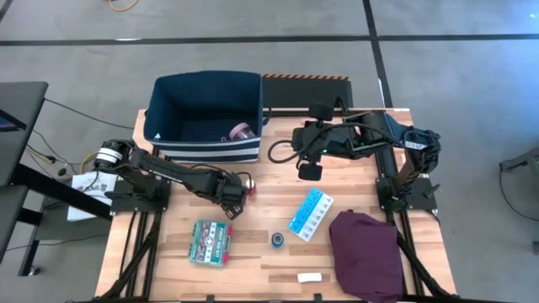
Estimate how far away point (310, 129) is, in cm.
53.2
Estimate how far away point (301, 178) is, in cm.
64.0
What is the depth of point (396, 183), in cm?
89.5
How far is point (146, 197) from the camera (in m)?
0.913
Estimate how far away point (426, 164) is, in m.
0.642
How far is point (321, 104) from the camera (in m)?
0.633
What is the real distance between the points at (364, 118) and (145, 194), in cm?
72.7
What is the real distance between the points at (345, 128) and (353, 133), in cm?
2.0
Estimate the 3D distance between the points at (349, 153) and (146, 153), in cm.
49.0
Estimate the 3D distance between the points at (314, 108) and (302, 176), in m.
0.163
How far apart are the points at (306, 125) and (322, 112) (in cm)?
4.9
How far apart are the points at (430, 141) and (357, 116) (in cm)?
19.4
